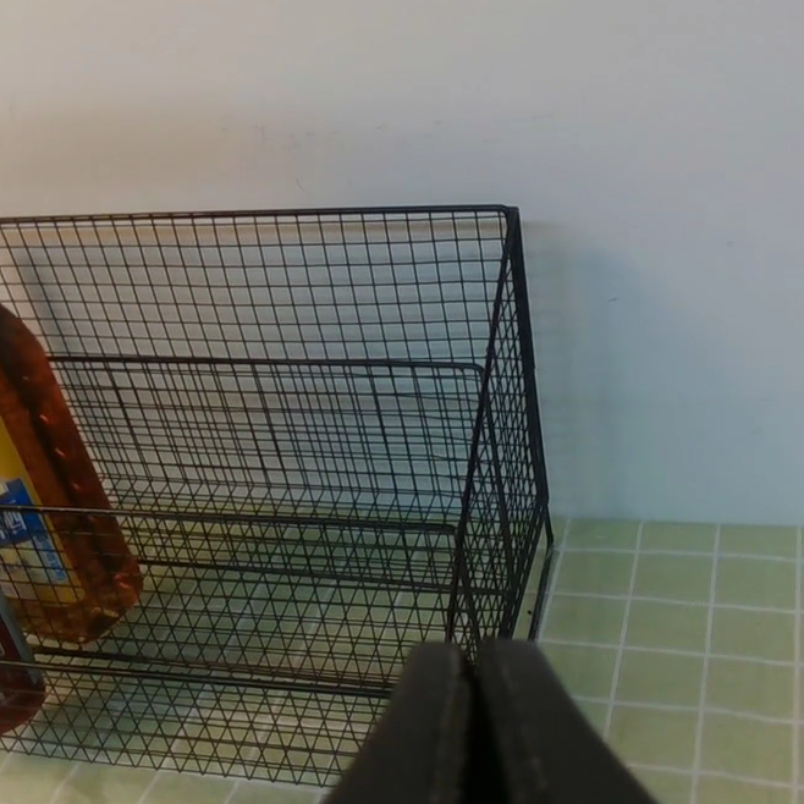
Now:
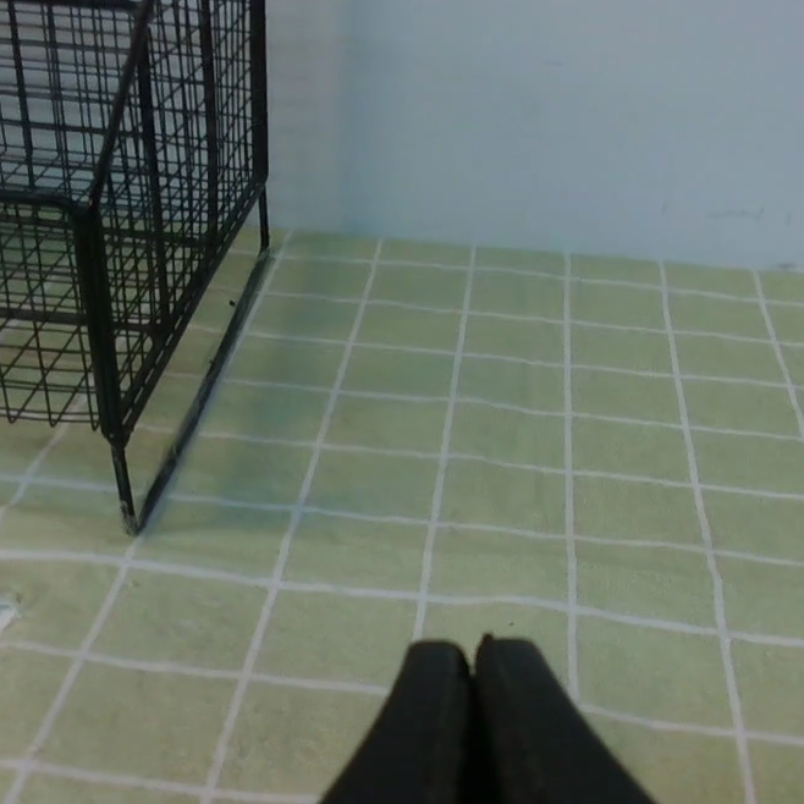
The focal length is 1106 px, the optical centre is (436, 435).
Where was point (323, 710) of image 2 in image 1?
out of view
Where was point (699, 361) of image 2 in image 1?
out of view
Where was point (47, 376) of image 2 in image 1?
hidden
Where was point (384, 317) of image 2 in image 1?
[646, 615]
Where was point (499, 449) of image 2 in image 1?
[739, 761]
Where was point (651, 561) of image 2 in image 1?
out of view
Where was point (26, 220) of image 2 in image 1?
[374, 532]
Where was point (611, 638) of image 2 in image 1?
out of view
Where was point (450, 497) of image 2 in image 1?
out of view
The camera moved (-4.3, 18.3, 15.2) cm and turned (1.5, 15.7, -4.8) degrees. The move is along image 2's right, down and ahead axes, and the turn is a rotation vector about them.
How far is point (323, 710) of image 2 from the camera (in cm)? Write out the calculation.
Same point in image 1: out of view, so can't triangulate
Estimated depth ≈ 32.0 cm
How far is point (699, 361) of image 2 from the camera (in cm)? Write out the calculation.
Same point in image 1: out of view, so can't triangulate
Estimated depth ≈ 49.6 cm
